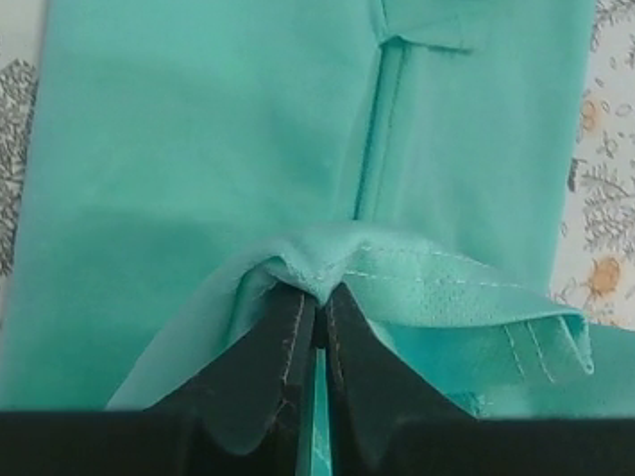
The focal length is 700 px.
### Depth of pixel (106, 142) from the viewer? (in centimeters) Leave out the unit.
23.2

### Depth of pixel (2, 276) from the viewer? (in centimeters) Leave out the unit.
22.6

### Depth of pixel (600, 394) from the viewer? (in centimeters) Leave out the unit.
19.1

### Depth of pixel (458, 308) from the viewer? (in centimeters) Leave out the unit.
15.6

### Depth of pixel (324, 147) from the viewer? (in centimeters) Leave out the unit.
25.2

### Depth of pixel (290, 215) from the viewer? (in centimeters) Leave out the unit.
25.0

